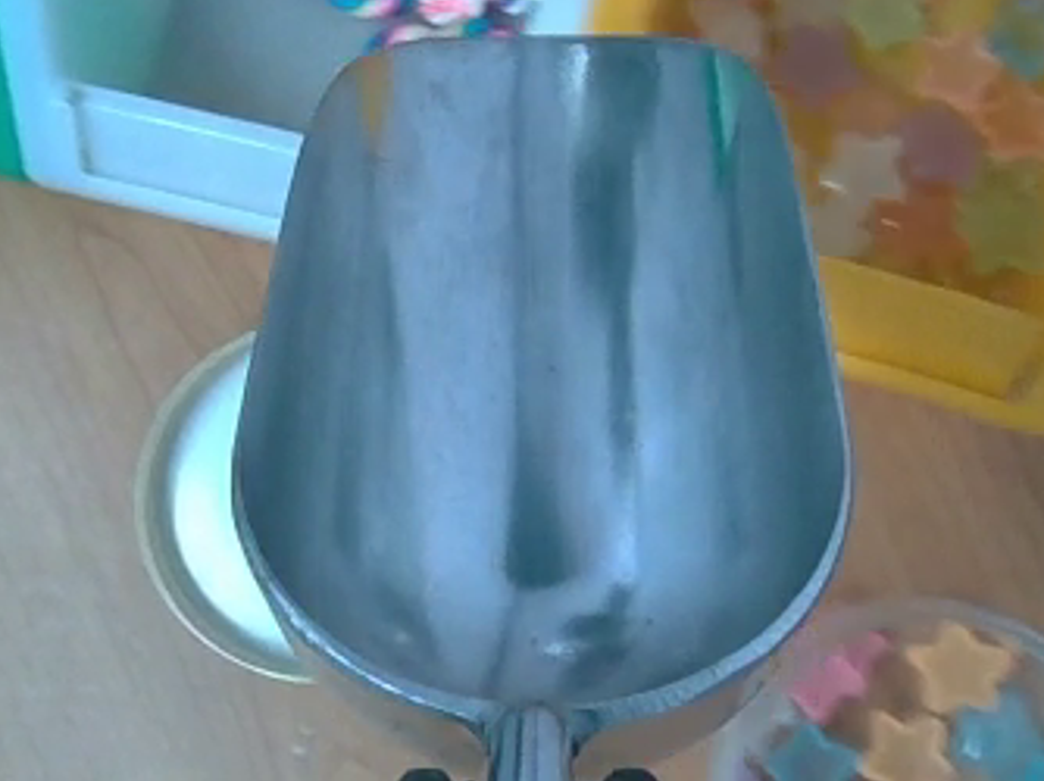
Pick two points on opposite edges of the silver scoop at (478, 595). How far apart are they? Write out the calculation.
Physical size ~ 4.6 cm
Endpoints: (267, 595), (817, 595)
Size in pixels = 817 - 267 = 550 px
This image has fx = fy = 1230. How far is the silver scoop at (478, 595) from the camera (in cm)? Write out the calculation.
Distance from the camera = focal length * physical size / size in pixels = 1230 * 4.6 / 550 = 10.3 cm
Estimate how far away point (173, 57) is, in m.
0.31
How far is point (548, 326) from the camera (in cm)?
11.0
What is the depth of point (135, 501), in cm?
29.7
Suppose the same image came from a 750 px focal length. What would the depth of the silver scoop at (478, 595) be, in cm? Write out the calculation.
Distance from the camera = focal length * physical size / size in pixels = 750 * 4.6 / 550 = 6.3 cm
